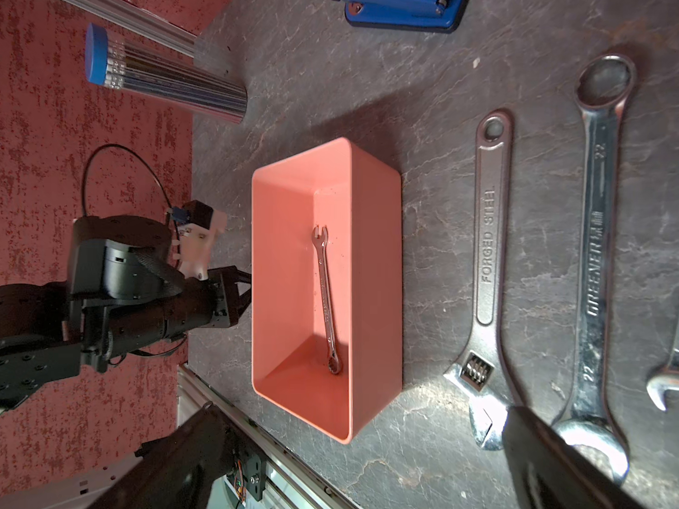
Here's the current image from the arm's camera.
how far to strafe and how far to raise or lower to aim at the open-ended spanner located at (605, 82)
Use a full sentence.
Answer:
The lateral and vertical move bringing the gripper in line with the open-ended spanner located at (605, 82) is 0.163 m to the right and 0.093 m up.
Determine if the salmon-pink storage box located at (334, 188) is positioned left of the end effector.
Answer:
Yep
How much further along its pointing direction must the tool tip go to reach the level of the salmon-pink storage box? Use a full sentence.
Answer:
The axial distance from the jaws to the salmon-pink storage box is 0.308 m.
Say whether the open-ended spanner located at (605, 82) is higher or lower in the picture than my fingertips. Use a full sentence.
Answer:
The open-ended spanner located at (605, 82) is higher in the picture.
